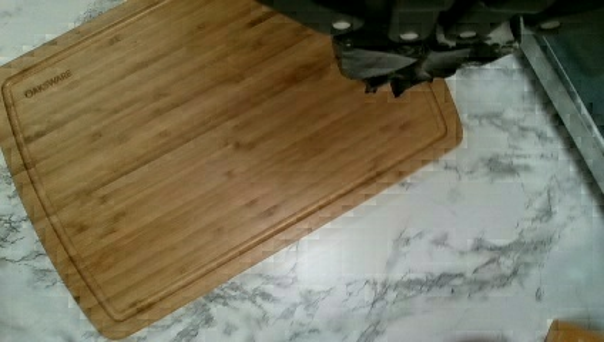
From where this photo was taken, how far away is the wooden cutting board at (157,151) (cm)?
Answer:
approx. 43.1 centimetres
